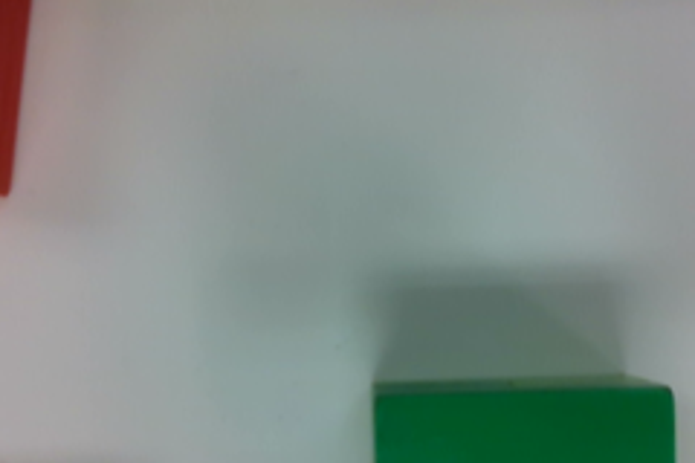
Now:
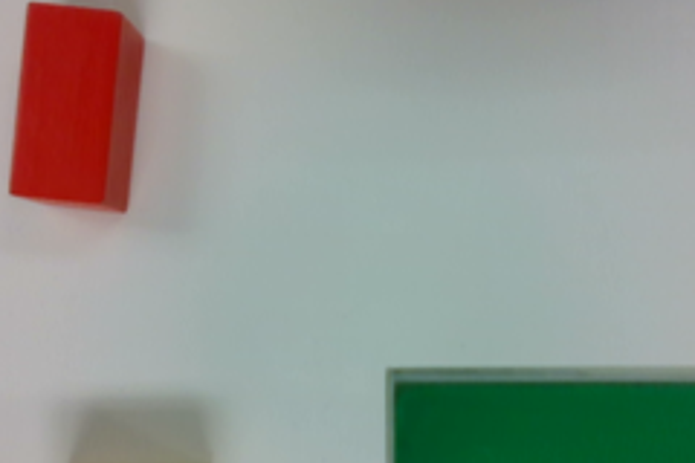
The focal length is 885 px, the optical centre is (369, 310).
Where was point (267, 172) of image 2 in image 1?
[220, 135]
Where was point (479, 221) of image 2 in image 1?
[534, 206]
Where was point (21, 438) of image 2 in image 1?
out of view
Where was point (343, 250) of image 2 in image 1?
[333, 250]
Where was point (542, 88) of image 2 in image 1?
[627, 7]
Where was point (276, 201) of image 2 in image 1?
[233, 178]
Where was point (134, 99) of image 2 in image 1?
[17, 26]
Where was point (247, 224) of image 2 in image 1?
[190, 212]
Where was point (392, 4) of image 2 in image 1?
out of view
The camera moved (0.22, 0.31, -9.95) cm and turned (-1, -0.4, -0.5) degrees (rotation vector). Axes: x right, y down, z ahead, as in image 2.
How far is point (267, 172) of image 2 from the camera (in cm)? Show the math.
Same point in image 1: (220, 135)
Lens distortion: small
Corrected for the turn = (220, 135) rotated by (1, 0.4, 0.5) degrees = (227, 118)
Disparity in y = 118 − 172 = -54 px
Pixels from centre = 118 − 310 = -192 px
Depth = (focal length × move down − pixels from centre × move ahead) / disparity = (885 × 0.31 − (-192) × (-9.95)) / (-54) = (274.35 − 1910.4) / (-54) = -1636.05 / (-54) = 30.3 cm
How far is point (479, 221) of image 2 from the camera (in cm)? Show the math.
Same point in image 1: (534, 206)
Lens distortion: small
Corrected for the turn = (534, 206) rotated by (1, 0.4, 0.5) degrees = (542, 192)
Disparity in x = 542 − 479 = 63 px
Pixels from centre = 542 − 369 = 173 px
Depth = (focal length × move right − pixels from centre × move ahead) / disparity = (885 × 0.22 − 173 × (-9.95)) / 63 = (194.7 − (-1721.35)) / 63 = 1916.05 / 63 = 30.4 cm
